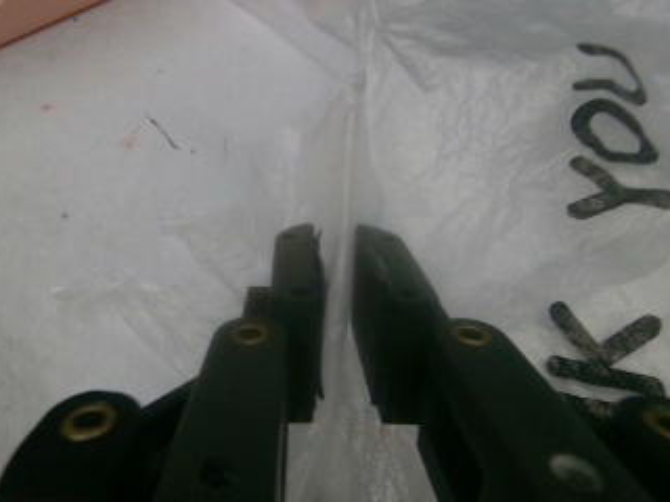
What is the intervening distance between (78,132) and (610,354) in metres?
0.183

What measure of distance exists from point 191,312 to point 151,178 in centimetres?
5.6

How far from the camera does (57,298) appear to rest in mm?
129

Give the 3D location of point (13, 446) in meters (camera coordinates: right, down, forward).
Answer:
(-0.080, 0.049, 0.107)

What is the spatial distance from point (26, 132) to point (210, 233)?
92 mm

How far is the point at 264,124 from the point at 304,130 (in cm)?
1.6

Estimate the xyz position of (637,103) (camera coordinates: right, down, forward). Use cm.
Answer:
(11.1, -5.4, 17.6)

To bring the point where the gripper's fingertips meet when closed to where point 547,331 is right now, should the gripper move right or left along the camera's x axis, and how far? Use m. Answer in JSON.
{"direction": "right", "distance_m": 0.049}

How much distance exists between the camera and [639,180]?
147 mm

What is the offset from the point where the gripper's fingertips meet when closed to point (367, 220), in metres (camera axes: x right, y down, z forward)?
(0.009, -0.015, 0.020)

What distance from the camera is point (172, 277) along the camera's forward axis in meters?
0.134

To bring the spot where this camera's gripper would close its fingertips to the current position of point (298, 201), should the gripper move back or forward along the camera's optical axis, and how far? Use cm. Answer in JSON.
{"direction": "forward", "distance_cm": 3.0}

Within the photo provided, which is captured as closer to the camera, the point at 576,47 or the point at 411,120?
the point at 411,120

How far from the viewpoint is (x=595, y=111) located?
17.2 centimetres

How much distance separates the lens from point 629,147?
160 mm

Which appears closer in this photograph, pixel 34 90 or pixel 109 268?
pixel 109 268

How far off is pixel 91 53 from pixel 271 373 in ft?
0.642

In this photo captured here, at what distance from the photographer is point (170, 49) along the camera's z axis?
0.196 metres

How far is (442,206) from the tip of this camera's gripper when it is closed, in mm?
46

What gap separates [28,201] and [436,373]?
14.8cm

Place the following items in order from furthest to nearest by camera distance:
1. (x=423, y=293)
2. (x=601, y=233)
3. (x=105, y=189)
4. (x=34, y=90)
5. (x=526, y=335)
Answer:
(x=34, y=90), (x=105, y=189), (x=601, y=233), (x=526, y=335), (x=423, y=293)

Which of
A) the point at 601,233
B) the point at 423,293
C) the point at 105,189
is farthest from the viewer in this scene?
the point at 105,189

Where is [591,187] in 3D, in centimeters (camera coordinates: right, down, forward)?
(7.8, -1.9, 14.5)

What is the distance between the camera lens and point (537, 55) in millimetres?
188

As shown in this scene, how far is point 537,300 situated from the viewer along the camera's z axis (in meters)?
0.115

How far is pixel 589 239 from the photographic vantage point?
0.130 meters
